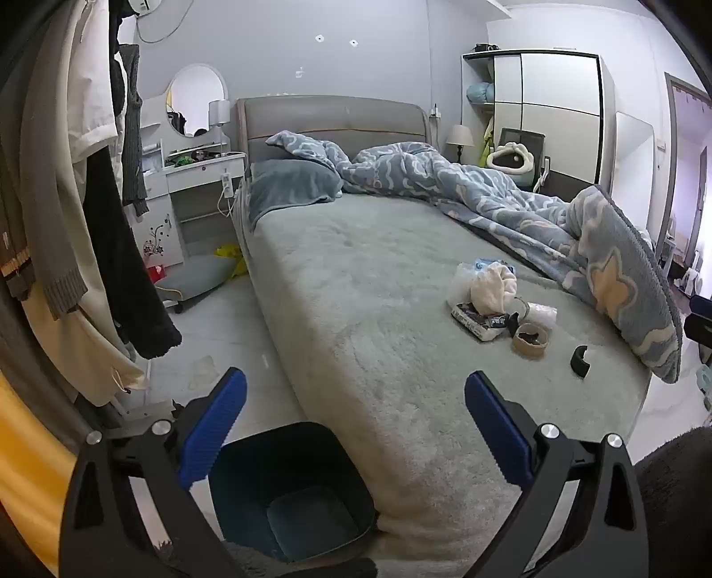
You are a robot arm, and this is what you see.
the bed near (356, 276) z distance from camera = 0.51 metres
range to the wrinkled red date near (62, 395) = Not in view
